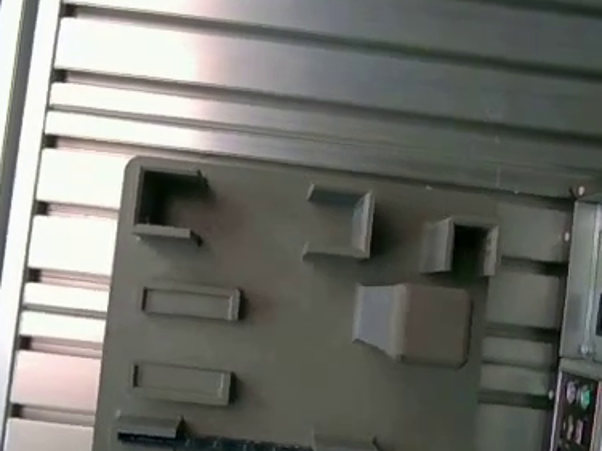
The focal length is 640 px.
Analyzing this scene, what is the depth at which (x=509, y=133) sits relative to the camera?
390 mm

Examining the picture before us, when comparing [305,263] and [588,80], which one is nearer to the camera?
[305,263]

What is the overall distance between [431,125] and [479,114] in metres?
0.030

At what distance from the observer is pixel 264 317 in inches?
14.24

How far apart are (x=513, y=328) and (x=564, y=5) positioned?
7.82 inches

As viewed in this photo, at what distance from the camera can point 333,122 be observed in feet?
1.255

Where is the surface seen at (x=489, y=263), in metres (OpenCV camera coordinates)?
(0.099, 0.020, 0.339)

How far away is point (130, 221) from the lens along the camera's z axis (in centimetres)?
32.4

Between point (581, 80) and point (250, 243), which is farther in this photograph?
point (581, 80)

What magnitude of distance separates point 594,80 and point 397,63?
12.2 cm

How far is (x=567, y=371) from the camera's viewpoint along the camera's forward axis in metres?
0.356

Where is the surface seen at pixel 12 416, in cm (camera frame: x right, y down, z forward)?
(-16.9, 11.2, 35.7)

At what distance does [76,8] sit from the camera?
15.11 inches

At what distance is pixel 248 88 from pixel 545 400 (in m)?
0.256

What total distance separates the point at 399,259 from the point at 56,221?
0.662ft

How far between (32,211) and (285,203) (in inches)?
5.87

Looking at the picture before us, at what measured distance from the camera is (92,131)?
375 mm

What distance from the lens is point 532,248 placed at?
383 millimetres

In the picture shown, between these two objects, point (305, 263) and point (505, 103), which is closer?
point (305, 263)

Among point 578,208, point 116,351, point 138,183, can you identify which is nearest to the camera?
point 138,183

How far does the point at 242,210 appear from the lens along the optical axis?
368mm

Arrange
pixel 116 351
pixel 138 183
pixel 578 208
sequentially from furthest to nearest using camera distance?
pixel 578 208 → pixel 116 351 → pixel 138 183

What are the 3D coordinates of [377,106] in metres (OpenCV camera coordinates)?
(0.045, -0.070, 0.385)
